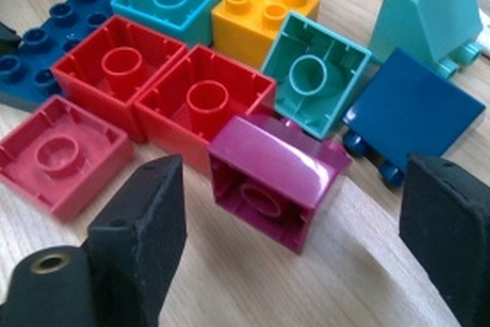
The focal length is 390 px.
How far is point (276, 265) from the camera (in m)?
0.113
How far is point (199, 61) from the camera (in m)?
0.131
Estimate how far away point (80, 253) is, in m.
0.060
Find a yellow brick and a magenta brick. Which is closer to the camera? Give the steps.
Yellow brick: at (263, 7), depth: about 14.0 cm
Magenta brick: at (277, 175), depth: about 9.5 cm
Comparison: 9.5 < 14.0
Closer: magenta brick
